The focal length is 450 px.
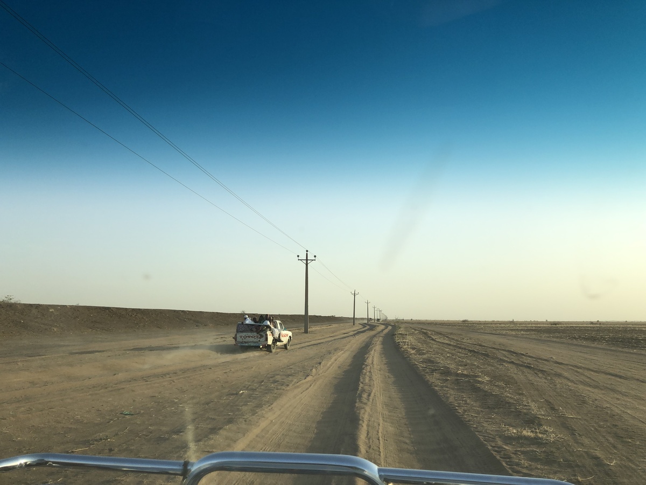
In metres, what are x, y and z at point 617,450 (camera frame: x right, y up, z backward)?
(4.86, -3.43, -7.42)

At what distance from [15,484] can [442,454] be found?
6040 mm

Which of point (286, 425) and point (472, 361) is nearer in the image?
point (286, 425)

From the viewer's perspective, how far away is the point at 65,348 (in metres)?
24.7

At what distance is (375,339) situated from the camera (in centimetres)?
4525

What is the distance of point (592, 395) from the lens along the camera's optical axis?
491 inches

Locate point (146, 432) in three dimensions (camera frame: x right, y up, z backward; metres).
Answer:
(-3.25, -3.49, -8.27)

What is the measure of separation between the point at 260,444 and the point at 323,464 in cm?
604

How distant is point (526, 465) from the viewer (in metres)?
6.66

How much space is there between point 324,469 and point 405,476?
1.24 ft

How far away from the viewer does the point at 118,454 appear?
6863mm

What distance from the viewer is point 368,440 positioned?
794 centimetres

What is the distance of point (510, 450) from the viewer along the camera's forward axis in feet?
24.2

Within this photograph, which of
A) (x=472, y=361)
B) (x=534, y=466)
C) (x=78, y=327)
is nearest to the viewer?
(x=534, y=466)

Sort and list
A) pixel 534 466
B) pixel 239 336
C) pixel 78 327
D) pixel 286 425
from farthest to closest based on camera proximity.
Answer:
1. pixel 78 327
2. pixel 239 336
3. pixel 286 425
4. pixel 534 466

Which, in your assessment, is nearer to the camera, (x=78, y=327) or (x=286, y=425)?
(x=286, y=425)

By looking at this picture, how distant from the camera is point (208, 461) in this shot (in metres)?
2.10

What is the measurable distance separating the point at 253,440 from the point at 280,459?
6.23 meters

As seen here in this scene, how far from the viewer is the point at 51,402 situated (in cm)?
1084

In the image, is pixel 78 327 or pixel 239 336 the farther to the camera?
pixel 78 327

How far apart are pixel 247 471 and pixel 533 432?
813 cm

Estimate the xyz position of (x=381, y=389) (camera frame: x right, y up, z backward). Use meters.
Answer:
(1.78, -4.48, -13.73)

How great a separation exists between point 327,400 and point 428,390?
3.49m
